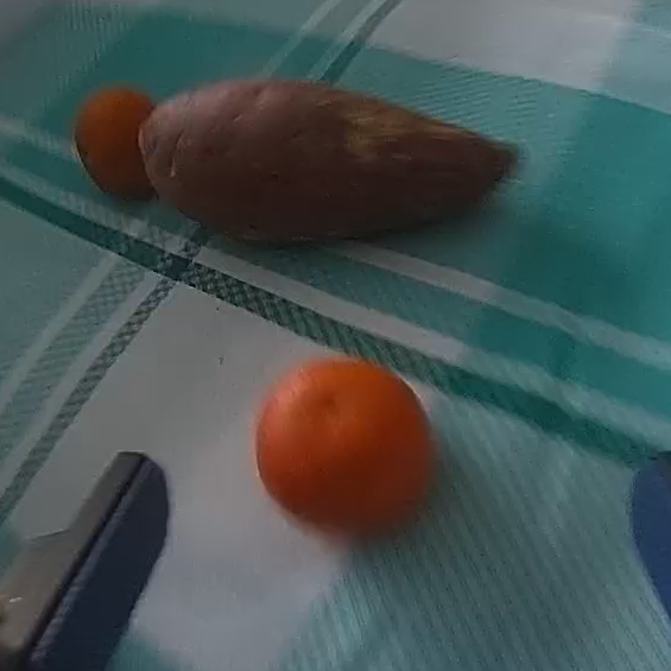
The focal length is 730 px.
**Question:** Range to the small orange near (341, 436)? [m] Digits only.
**Answer:** 0.123

**Question:** The small orange near (341, 436): how wide? [m] Digits only.
**Answer:** 0.032

